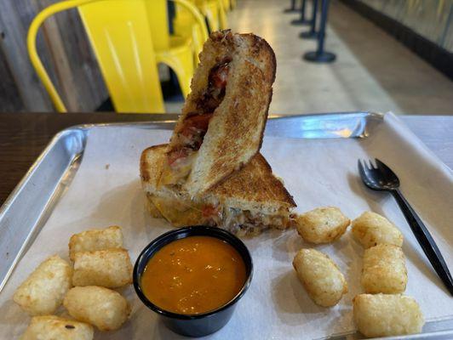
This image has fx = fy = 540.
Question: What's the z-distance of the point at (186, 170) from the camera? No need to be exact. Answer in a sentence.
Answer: From where the picture was taken, the point at (186, 170) is about 35 cm away.

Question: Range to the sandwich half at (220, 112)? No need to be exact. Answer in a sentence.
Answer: The estimated depth of the sandwich half at (220, 112) from the camera is 33 cm.

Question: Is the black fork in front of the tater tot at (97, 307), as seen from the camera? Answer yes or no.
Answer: No

